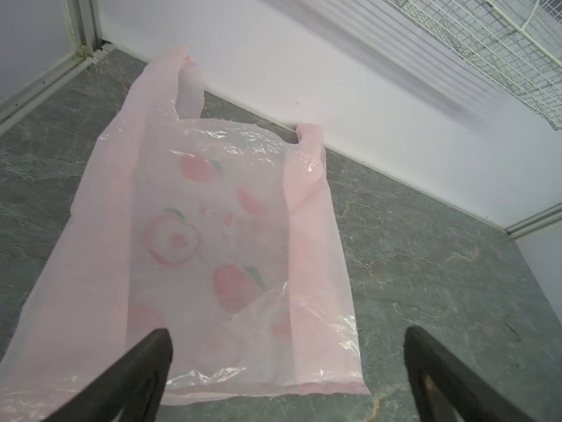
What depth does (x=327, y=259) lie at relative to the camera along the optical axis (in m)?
0.33

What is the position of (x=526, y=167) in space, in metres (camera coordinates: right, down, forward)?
(0.610, -0.101, 0.582)

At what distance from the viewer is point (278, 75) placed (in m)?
0.47

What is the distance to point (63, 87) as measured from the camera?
1.131 feet

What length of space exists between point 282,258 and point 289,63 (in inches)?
13.61

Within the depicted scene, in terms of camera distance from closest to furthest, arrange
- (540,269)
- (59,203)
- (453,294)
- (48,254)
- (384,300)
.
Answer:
1. (48,254)
2. (59,203)
3. (384,300)
4. (453,294)
5. (540,269)

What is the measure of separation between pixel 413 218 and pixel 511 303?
0.28 m

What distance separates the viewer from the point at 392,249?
1.507ft

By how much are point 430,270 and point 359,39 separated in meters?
0.43

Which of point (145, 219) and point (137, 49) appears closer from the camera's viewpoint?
point (145, 219)

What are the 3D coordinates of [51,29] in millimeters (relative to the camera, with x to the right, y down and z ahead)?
(-361, -267, 369)

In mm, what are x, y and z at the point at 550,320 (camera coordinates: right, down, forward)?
(642, 243, 564)

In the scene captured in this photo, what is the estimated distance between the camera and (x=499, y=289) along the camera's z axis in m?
0.54

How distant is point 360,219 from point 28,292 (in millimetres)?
463

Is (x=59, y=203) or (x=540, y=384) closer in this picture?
(x=59, y=203)

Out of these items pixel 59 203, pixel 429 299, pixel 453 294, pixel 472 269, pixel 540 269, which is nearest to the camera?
pixel 59 203

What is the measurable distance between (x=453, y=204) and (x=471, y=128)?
0.24 meters

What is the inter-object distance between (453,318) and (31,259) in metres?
0.60

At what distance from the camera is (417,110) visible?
0.50 metres

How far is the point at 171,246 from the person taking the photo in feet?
0.96

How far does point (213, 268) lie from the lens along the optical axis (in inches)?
11.77

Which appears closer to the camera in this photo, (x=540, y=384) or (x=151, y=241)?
(x=151, y=241)

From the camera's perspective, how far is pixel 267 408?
0.25 meters
